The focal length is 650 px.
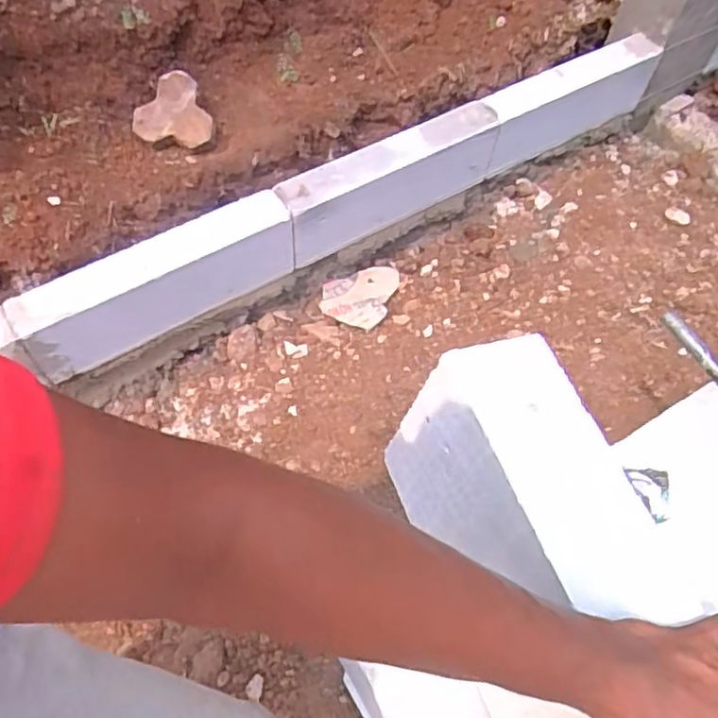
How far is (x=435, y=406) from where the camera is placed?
1.835 feet

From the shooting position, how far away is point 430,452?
581 millimetres

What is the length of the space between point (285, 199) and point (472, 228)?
1.709ft

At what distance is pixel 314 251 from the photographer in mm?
1478

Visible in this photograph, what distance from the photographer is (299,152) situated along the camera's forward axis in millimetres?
1615

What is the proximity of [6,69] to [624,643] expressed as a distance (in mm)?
1662

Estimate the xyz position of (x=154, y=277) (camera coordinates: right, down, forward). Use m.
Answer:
(-0.409, -0.164, 1.307)

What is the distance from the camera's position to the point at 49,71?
1.482 metres

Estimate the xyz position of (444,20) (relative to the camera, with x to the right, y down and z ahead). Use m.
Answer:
(0.216, -0.854, 1.647)

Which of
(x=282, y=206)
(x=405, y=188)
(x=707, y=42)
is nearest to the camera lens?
(x=282, y=206)

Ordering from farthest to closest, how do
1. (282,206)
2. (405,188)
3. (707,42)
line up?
(707,42) > (405,188) > (282,206)

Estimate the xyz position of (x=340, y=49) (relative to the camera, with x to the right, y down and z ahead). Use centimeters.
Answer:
(-4.5, -76.0, 160.5)

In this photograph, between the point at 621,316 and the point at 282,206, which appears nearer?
the point at 282,206

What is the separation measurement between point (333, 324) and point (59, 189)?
0.701 m

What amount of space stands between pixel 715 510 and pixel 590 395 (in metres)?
0.562

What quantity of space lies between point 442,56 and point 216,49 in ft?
1.841

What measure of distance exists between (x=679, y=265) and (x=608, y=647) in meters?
1.460

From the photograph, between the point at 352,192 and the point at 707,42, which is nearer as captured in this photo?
the point at 352,192

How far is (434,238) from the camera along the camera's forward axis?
163.2 cm

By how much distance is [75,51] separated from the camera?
147.1 centimetres

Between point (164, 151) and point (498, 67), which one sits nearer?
point (164, 151)

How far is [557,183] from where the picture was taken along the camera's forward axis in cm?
176.1

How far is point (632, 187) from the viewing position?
1.732 m
